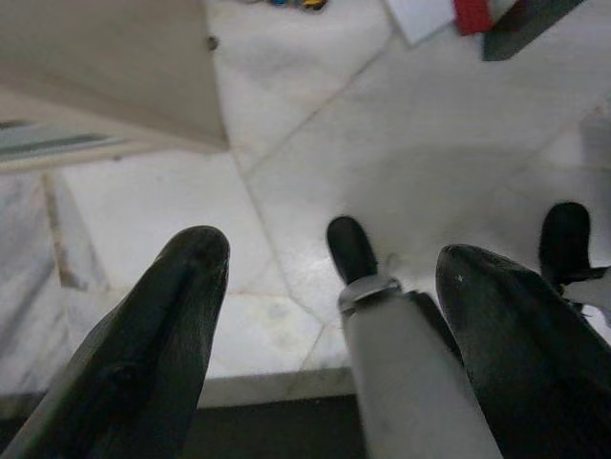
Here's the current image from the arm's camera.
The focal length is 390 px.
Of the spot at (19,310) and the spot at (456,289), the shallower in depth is the spot at (456,289).
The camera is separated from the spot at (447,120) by 613 mm.
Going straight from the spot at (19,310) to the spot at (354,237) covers 660 mm.
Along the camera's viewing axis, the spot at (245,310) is 701 mm out.
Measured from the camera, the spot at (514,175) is 611 mm away.
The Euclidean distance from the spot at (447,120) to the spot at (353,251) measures 255 mm.
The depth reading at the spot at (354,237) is 645 mm.
